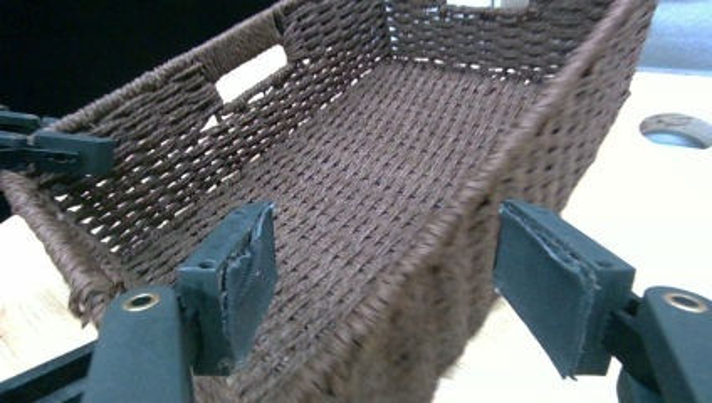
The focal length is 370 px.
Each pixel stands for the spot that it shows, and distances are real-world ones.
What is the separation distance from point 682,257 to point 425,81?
25.7cm

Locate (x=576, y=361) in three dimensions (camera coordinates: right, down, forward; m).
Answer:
(0.045, 0.033, 0.074)

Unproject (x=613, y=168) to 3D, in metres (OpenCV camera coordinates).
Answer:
(0.194, -0.024, 0.272)

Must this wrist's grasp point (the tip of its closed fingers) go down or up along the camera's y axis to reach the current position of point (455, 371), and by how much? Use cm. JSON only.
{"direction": "down", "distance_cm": 8.7}

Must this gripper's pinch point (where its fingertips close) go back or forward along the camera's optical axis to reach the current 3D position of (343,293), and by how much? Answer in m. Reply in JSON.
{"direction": "forward", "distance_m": 0.122}

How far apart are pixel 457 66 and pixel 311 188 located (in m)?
0.204

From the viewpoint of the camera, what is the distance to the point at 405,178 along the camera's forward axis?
11.56 inches

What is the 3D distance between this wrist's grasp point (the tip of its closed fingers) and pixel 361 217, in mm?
163

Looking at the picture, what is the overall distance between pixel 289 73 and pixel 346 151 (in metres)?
0.095

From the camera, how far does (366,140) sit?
336 millimetres

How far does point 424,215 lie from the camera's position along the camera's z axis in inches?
10.41

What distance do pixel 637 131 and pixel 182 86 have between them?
36.6 centimetres

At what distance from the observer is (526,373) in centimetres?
19.1

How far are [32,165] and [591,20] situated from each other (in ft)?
1.348

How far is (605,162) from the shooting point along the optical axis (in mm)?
278

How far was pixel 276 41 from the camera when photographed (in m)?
0.327

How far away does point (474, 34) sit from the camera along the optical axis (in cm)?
35.1

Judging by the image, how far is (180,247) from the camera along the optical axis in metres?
0.285

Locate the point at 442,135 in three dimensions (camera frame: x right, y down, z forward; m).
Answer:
(0.076, -0.058, 0.319)

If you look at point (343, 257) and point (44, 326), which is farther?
point (44, 326)

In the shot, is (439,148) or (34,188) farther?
(439,148)

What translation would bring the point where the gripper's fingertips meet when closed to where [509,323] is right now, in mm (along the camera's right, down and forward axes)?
(81, 64, 98)

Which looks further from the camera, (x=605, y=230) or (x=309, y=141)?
(x=309, y=141)

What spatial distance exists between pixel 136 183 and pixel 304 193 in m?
0.130

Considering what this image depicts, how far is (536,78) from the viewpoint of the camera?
334mm
